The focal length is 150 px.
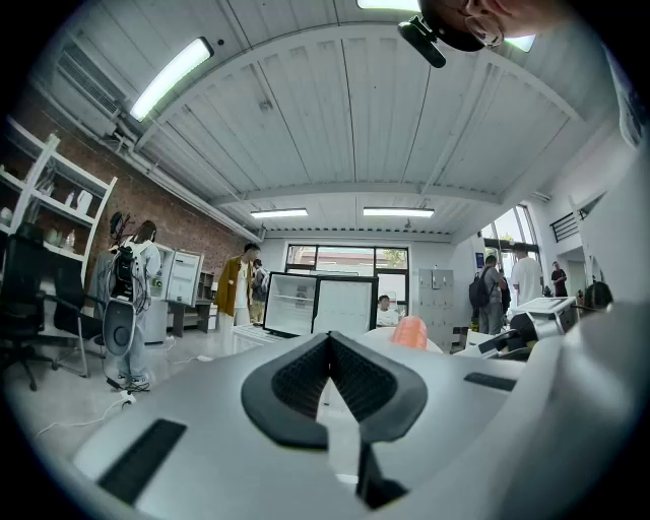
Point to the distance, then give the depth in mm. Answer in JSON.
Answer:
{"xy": [241, 287], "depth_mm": 1927}

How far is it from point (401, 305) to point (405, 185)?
2.92 meters

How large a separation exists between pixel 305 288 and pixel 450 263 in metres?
4.13

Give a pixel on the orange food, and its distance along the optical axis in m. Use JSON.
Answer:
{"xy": [411, 332], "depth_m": 0.164}

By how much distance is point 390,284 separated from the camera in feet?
12.65

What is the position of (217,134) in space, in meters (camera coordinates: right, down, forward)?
(-1.406, -1.615, 1.408)

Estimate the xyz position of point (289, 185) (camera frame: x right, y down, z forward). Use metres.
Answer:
(-0.635, -1.284, 2.485)

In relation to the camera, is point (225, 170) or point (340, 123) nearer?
point (340, 123)

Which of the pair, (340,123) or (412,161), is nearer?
(340,123)

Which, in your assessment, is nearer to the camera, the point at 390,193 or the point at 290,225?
the point at 390,193

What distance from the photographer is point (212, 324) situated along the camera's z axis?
106.72 inches

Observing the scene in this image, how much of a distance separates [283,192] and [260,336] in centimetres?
228.1

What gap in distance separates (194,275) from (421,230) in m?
4.88

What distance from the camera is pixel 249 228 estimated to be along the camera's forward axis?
4257 millimetres

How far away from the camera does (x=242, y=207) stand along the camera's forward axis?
10.513 ft

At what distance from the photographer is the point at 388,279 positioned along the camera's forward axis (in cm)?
390.2

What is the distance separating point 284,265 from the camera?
14.109ft

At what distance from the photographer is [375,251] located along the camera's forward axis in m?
4.17

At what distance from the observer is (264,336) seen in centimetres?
102.4
